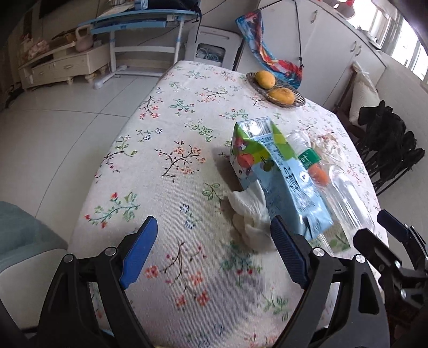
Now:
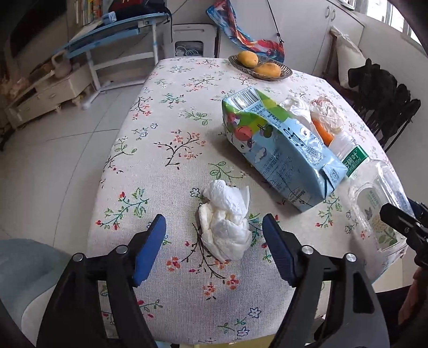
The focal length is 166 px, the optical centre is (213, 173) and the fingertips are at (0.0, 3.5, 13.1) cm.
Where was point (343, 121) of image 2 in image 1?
[343, 162]
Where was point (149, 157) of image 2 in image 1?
[148, 163]
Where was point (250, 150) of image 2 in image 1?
[246, 177]
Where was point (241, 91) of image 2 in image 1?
[256, 119]
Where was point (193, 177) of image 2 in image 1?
[185, 193]
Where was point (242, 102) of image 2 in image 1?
[254, 130]
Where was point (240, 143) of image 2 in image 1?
[239, 169]
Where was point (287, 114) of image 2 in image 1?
[292, 154]
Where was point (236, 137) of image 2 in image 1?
[237, 161]
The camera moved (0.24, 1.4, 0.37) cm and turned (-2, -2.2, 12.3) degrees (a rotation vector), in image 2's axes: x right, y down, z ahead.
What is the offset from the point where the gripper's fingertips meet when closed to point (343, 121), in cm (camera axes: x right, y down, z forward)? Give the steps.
Match in image 1: (343, 162)
Lens distortion: too large to triangulate
Depth ≈ 19.3 cm
Right of the camera ≈ 20.9 cm
Down from the camera ≈ -8.4 cm
From the fingertips = (right, down, depth) - fingertips = (20.9, -8.4, 19.3) - (0.0, 3.5, 13.1) = (20.9, -11.9, 6.2) cm
Between the fingers? no
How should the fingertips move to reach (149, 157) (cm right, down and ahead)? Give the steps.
Match in image 1: (148, 163)
Lens distortion: small
With the camera's turn undone = (148, 163) rotated by (2, 2.2, -12.3) degrees = (154, 171)
Disparity in y = 171 - 157 = 14 px
Pixels from centre = 171 - 173 = -2 px
Depth = (focal length × move down - pixels from centre × move ahead) / disparity = (166 × 1.4 - (-2) × 0.37) / 14 = (232.4 - (-0.74)) / 14 = 233.14 / 14 = 16.7 cm
Right of the camera ≈ -6.7 cm
Down from the camera ≈ -1.8 cm
From the fingertips = (right, down, depth) - fingertips = (-6.7, -1.8, 16.7) - (0.0, 3.5, 13.1) = (-6.7, -5.3, 3.6) cm
Between the fingers? no
